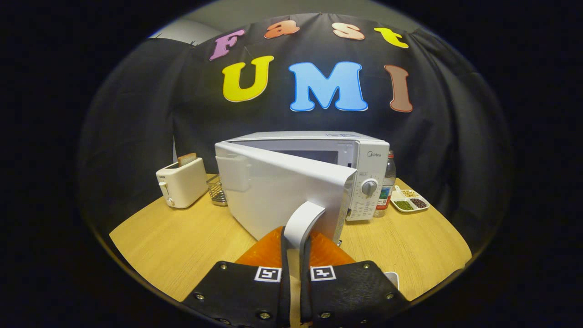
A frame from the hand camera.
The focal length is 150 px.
### Depth of the table located at (x=182, y=246) from the viewer in cm?
24.4 centimeters

### which of the divided dish located at (x=408, y=200) and the bottle located at (x=386, y=185) does the camera see from farther away
the divided dish

### So how far away from us is the toaster located at (x=181, y=182) in this picture in cm?
40.1 centimeters

### How far is the microwave located at (x=365, y=159) from me, looking through this camera in cm?
29.9 centimeters

### Say how far the bottle located at (x=386, y=185) is from the divided dish located at (x=408, y=200). Give it in cm.
19.5 centimeters

### How much is the distance from the table located at (x=182, y=246) to the toaster located at (x=181, y=182) in cm?
25.8 centimeters

### How far away does the point at (x=386, y=168) sit from the point where this was shot in cm?
33.3 centimeters

